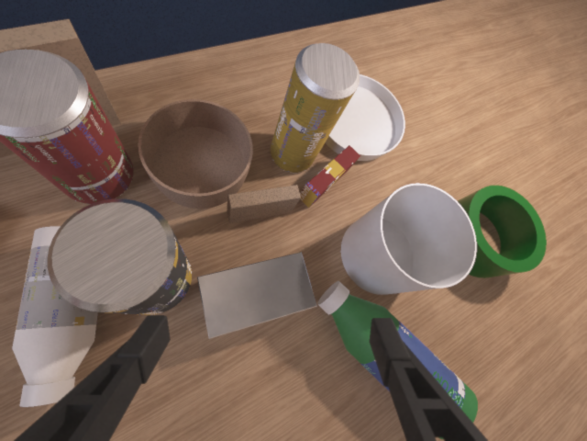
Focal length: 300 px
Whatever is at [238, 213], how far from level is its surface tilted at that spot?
90°
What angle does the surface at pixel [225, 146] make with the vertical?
90°
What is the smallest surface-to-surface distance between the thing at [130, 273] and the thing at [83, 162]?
5.3 cm
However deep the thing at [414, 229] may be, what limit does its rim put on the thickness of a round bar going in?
8.9 cm
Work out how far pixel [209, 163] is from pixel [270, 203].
9.1 cm
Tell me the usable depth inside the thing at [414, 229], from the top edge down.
9.0 cm
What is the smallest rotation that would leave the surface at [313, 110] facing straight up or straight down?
90°
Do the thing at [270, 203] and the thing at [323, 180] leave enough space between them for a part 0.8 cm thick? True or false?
True
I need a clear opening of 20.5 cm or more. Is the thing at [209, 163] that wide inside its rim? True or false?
False
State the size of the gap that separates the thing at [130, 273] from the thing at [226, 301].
0.7 cm
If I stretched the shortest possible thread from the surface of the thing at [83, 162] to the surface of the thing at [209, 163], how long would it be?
1.3 cm
